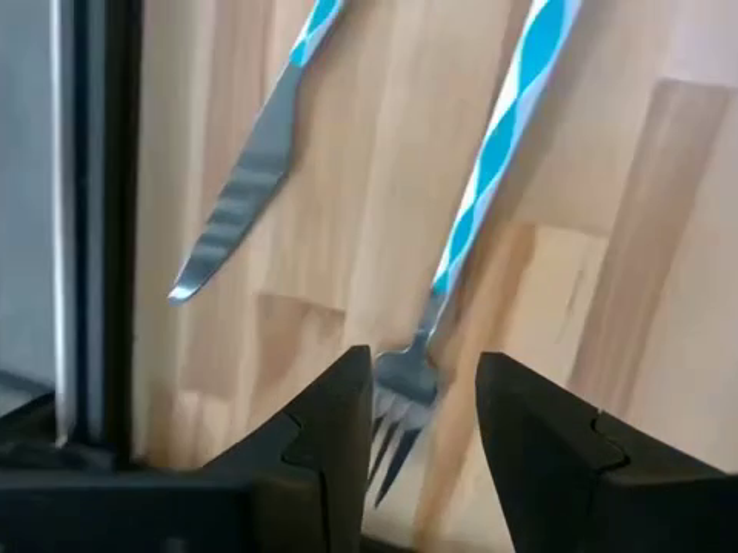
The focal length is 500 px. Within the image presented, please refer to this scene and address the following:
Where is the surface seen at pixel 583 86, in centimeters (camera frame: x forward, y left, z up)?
(15.9, -6.9, 6.1)

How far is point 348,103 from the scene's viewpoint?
180 mm

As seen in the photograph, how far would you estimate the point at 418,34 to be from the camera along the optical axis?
0.169 meters

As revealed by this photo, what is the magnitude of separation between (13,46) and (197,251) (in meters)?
0.125

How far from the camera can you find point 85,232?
0.680 ft

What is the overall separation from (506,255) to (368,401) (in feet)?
0.350

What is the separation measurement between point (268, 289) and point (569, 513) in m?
0.159

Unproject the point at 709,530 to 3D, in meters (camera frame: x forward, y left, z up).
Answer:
(0.040, -0.028, -0.021)

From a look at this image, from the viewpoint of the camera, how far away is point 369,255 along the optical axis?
0.191 m

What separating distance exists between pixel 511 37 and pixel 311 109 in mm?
73

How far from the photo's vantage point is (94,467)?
8.72 inches

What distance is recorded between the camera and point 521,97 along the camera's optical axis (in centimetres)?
15.7

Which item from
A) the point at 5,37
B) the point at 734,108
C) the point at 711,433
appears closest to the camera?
the point at 734,108

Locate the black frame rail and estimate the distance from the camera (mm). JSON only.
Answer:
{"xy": [85, 231], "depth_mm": 207}

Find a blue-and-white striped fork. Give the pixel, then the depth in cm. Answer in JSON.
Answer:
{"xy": [489, 169], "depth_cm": 16.5}

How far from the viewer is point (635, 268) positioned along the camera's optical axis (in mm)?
168

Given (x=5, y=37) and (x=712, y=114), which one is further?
(x=5, y=37)

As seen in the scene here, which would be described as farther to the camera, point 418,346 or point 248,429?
point 248,429

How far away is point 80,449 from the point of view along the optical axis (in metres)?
0.226
